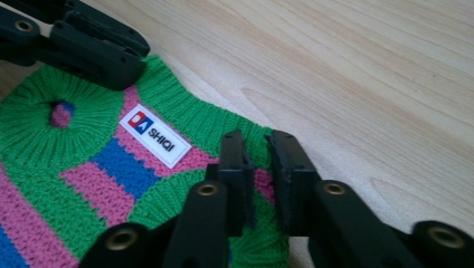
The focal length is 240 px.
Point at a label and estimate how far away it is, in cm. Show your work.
Location: (149, 130)
Endpoints: (145, 146), (164, 124)
Size in pixels = √((164 - 145)² + (146 - 124)²) = 29 px
Actual size ≈ 1.2 cm
Distance = focal length · actual size / size in pixels = 240 · 1.2 / 29 = 9.9 cm
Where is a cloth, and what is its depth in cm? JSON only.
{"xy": [86, 182], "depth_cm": 9.5}
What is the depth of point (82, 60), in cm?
11.7
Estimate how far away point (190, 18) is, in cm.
16.3
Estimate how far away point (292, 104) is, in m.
0.129
